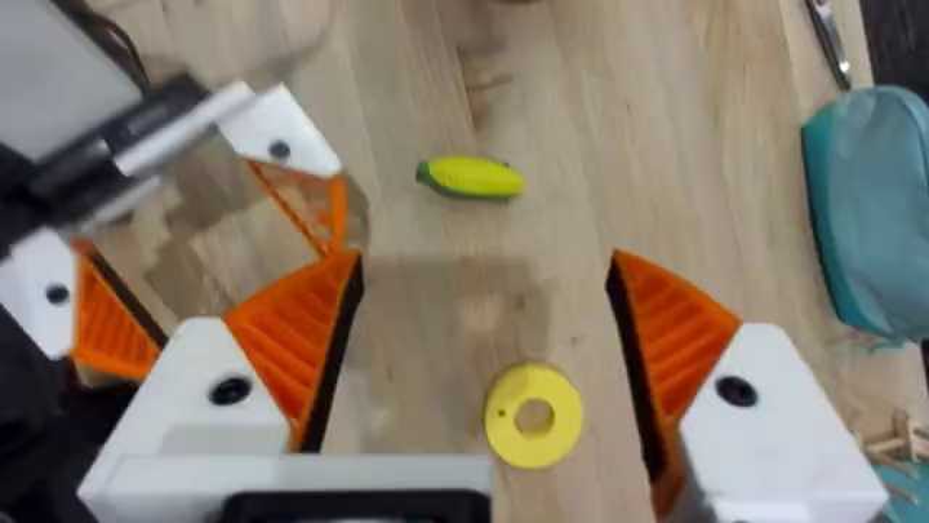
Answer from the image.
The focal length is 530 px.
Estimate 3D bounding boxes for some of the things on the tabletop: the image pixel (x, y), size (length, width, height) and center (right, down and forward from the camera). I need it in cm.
- yellow toy corn: [455, 176], [8.8, 3.3, 3.2], [0.4, -7.1, 45.7] cm

